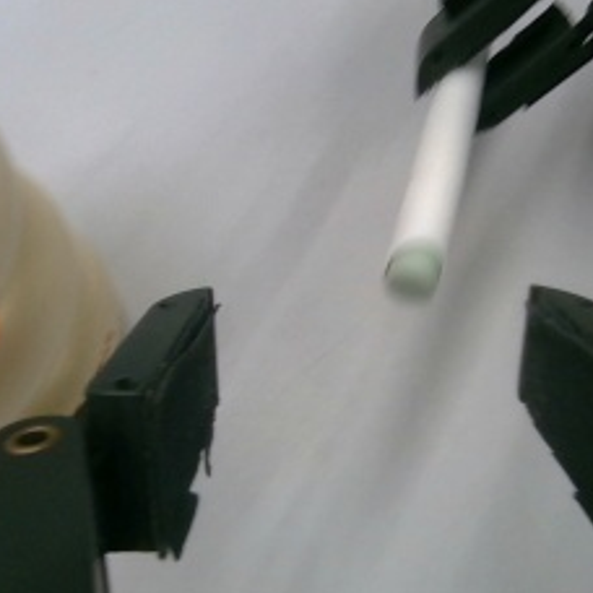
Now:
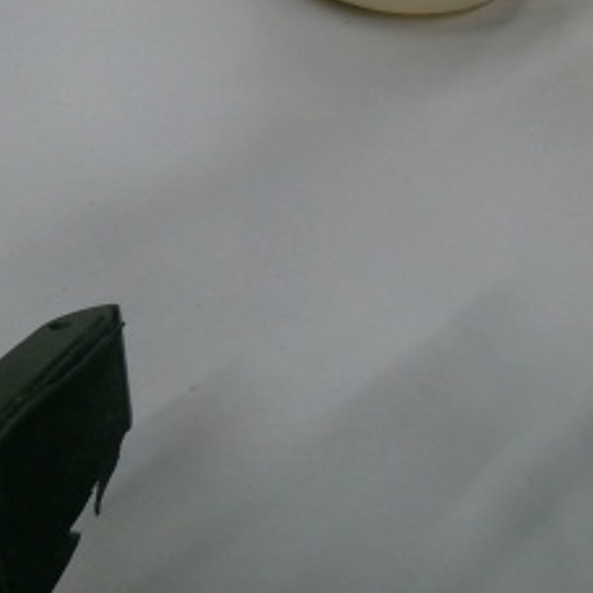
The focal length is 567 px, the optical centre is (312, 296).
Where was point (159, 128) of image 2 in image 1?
out of view
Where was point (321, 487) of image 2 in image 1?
out of view
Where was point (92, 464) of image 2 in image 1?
on the gripper
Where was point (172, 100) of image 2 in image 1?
out of view
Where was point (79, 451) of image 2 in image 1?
on the gripper
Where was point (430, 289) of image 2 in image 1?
out of view
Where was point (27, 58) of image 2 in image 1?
out of view
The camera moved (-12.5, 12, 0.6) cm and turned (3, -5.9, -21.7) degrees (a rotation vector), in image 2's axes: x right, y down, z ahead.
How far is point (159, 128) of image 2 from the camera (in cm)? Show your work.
Match in image 1: out of view, so can't triangulate
Depth: about 15.8 cm
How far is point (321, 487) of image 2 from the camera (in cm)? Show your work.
Match in image 1: out of view, so can't triangulate
Depth: about 11.4 cm
